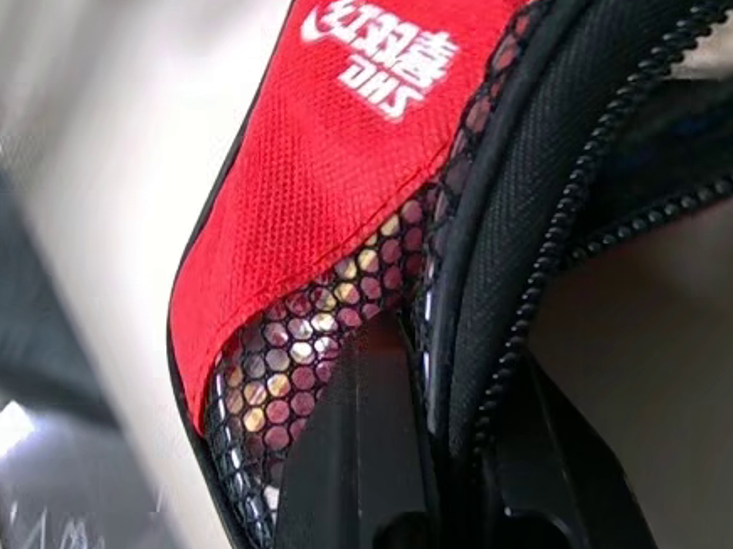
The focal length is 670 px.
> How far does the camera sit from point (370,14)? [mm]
112
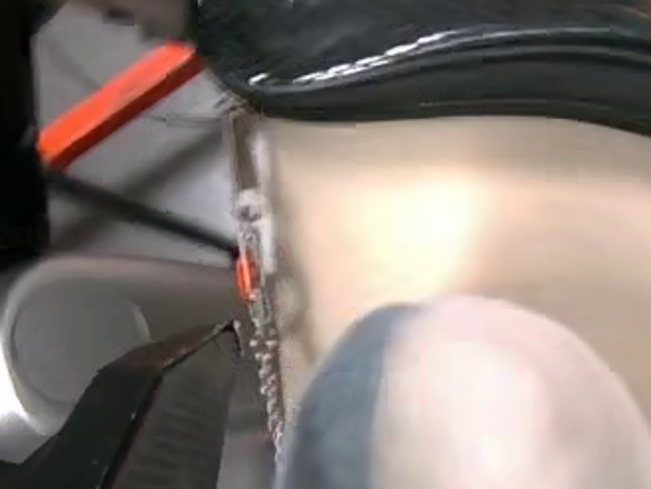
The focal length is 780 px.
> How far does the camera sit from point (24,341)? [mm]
308
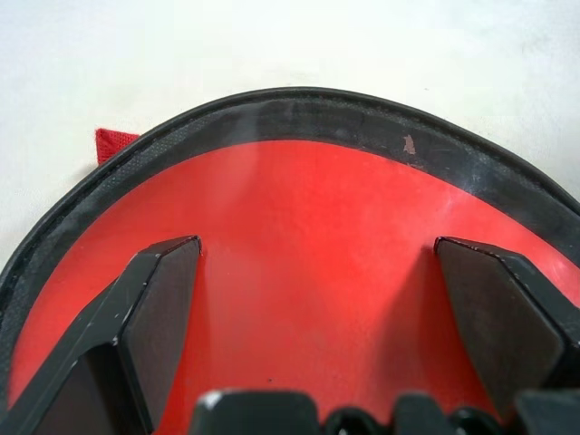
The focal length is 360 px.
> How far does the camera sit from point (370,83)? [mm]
151
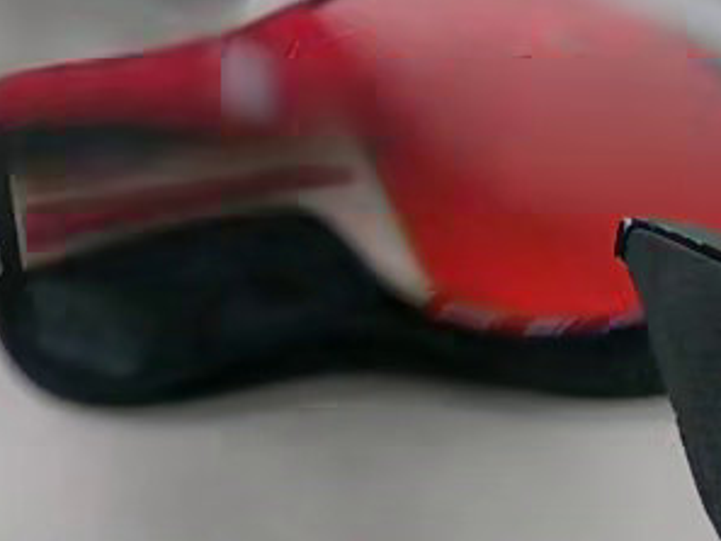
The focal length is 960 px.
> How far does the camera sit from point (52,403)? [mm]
218
